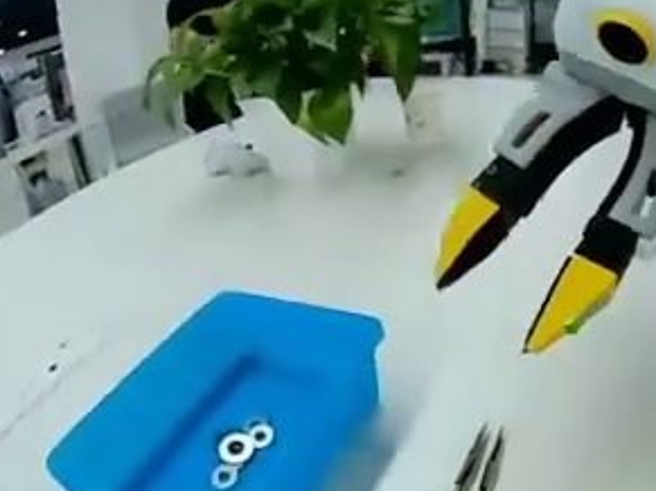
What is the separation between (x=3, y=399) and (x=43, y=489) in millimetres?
137

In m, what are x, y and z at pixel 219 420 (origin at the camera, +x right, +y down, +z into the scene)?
(-0.069, 0.103, 0.275)

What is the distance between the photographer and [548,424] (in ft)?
0.76

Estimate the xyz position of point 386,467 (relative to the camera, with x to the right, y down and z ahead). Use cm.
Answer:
(2.9, 11.4, 22.7)

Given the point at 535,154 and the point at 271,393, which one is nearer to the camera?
the point at 535,154

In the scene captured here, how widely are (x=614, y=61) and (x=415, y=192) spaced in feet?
1.37

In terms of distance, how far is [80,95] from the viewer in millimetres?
3060

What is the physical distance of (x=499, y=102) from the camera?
114.3 cm

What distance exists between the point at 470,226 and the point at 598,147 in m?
0.68

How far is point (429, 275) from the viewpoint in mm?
396

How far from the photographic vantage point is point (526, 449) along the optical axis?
22.0cm

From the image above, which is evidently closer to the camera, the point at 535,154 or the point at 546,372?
the point at 535,154

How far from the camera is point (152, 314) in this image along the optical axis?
41.1 cm

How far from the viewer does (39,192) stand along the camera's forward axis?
122.88 inches

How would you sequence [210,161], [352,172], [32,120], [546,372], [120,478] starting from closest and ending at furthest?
[120,478], [546,372], [352,172], [210,161], [32,120]

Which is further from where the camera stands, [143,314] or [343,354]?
[143,314]

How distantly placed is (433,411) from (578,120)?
0.18 meters

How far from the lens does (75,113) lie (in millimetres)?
3111

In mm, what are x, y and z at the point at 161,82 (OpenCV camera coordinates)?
(-234, -232, 612)

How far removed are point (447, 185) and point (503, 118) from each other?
0.47m

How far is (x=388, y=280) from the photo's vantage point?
399 mm

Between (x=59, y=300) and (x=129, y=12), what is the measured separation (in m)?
3.16

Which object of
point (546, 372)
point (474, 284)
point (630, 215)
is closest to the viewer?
point (630, 215)
